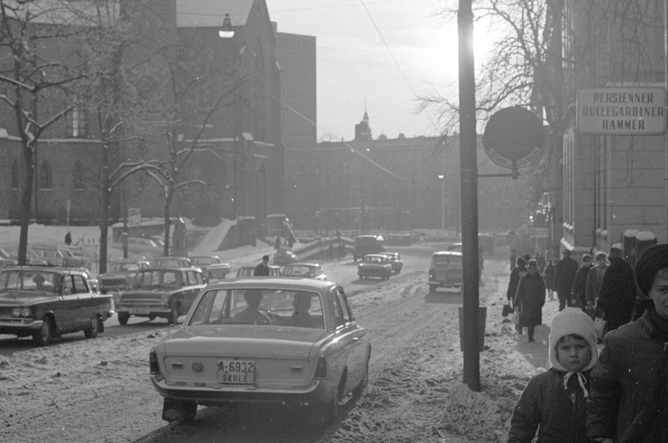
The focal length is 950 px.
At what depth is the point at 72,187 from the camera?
213ft

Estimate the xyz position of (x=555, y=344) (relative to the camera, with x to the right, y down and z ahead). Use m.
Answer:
(1.02, 0.57, 4.34)

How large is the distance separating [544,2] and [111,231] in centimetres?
5134

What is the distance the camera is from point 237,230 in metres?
73.6

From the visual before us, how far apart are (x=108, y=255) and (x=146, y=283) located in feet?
107

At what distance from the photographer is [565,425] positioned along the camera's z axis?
168 inches

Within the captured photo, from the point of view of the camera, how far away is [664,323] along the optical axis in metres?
3.79

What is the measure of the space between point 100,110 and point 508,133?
1991 cm

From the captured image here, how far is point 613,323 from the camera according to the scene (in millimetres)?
10784

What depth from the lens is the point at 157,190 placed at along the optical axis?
7216 centimetres

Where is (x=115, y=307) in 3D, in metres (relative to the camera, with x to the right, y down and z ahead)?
(-6.67, 2.63, 28.83)

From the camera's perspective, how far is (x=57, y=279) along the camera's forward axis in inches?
746

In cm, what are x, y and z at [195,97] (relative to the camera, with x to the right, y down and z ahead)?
(-920, -827, 6323)

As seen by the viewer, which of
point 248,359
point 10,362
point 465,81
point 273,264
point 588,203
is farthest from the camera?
point 273,264

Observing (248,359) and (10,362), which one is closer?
(248,359)

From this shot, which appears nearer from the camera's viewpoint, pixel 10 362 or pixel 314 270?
pixel 10 362

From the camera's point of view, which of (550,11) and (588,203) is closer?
(550,11)

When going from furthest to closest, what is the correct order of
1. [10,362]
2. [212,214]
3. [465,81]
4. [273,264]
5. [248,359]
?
[212,214]
[273,264]
[10,362]
[465,81]
[248,359]

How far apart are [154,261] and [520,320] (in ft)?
73.9

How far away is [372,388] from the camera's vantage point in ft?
40.9

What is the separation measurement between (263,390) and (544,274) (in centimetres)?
2503

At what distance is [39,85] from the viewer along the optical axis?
21.7 metres

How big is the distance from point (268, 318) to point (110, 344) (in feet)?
29.2
